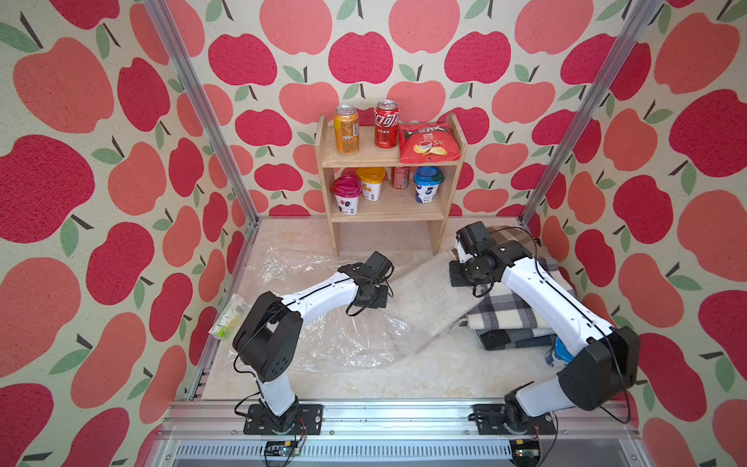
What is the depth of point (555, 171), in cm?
105.9
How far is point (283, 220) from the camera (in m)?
1.22
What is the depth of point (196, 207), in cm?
88.1
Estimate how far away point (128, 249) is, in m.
0.63
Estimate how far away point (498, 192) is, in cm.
117.8
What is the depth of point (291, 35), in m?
0.78
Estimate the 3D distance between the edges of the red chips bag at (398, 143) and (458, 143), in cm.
16.0
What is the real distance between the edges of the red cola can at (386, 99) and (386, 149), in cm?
12.5
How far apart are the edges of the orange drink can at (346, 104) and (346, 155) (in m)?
0.12
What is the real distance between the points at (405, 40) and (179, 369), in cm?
112.3
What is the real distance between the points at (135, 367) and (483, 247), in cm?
84.7
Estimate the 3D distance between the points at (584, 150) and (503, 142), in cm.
24.8
